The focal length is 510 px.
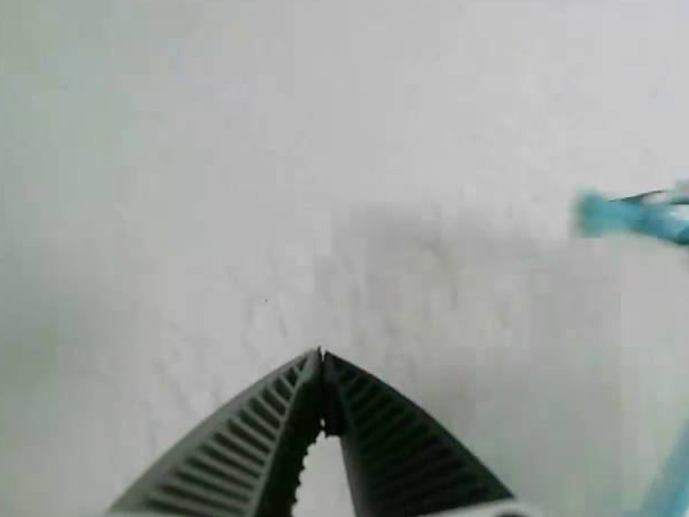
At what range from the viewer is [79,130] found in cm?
36.3

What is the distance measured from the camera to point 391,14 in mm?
381

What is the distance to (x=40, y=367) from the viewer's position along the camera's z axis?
0.323 m

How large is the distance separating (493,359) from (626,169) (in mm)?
162

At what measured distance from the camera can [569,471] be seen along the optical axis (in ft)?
1.002

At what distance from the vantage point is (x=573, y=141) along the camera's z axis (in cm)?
35.5

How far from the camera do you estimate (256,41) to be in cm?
37.8

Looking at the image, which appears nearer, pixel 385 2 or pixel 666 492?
pixel 666 492

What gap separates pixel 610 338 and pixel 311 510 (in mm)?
212

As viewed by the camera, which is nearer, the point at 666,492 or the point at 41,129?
the point at 666,492

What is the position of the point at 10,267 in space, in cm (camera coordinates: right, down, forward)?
(-22.0, 0.6, 34.0)

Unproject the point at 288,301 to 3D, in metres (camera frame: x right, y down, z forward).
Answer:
(-0.036, 0.027, 0.330)

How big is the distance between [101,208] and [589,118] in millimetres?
342

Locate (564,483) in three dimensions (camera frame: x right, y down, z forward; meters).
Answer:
(0.131, 0.133, 0.304)

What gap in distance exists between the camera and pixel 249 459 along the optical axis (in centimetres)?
9.4

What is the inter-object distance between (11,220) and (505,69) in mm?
358

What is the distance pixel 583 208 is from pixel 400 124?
5.36 inches

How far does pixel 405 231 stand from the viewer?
1.119 ft

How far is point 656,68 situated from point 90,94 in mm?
408

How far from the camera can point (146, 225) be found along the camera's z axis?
13.58 inches
